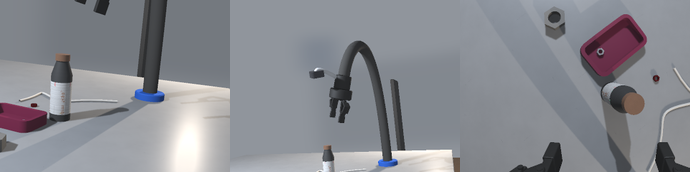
From pixel (583,163) to the nut at pixel (657,79) it is 0.245 meters.
The photo places pixel (557,48) at a depth of 0.378 meters.
Of the nut at pixel (657,79) and the bottle at pixel (622,98), nearest the camera position is the bottle.
The tray at pixel (613,45) lies at a distance from the bottle at pixel (622,98) of about 0.153 meters.
The camera depth at the tray at pixel (613,45) is 0.380 meters.
Pixel (557,48) and pixel (654,36) are 0.206 meters apart.
